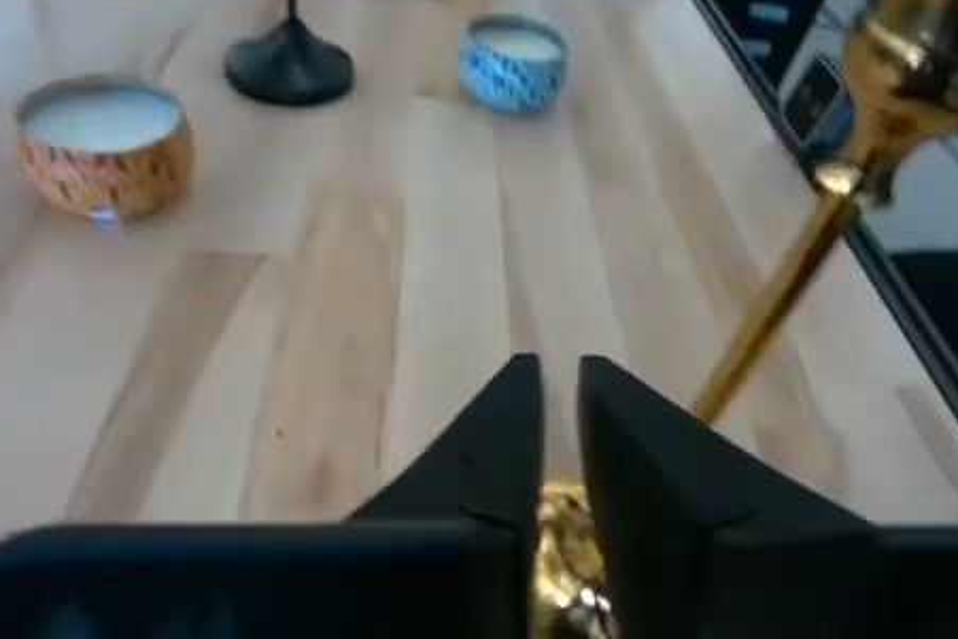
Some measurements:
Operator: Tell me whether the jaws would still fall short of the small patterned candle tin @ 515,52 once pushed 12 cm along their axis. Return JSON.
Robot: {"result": true}
